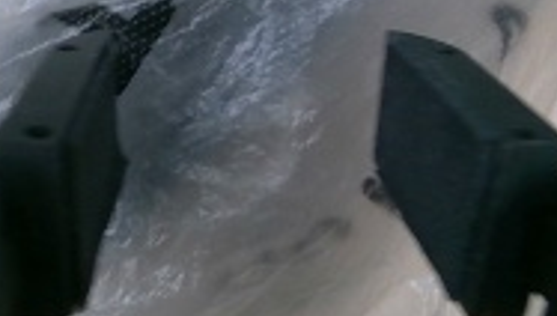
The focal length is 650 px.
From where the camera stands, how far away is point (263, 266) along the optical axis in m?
0.162

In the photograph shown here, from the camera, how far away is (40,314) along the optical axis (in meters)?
0.080

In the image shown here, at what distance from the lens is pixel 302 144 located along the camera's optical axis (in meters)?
0.154

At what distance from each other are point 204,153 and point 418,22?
58 mm

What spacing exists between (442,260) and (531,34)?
9.1 centimetres

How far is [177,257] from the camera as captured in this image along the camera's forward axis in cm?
16.0

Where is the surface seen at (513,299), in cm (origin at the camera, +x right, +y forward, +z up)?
(2.7, 8.2, -1.6)

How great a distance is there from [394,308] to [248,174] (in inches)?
1.92

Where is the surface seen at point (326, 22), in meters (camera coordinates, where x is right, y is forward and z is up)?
(0.011, 0.148, 0.031)

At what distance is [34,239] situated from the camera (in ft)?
0.252

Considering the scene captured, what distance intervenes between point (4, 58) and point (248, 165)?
0.066 metres

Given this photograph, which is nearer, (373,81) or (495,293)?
(495,293)

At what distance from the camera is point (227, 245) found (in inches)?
6.28

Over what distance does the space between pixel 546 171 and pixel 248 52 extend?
84mm

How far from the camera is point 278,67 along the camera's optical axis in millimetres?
150

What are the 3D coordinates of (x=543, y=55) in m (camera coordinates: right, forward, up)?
(0.062, 0.159, 0.025)

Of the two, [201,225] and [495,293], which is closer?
[495,293]

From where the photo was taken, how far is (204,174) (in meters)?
0.155

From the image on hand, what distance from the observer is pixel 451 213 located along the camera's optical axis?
0.083 m

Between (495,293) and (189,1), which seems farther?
(189,1)

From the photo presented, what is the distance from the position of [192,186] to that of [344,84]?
1.69 inches
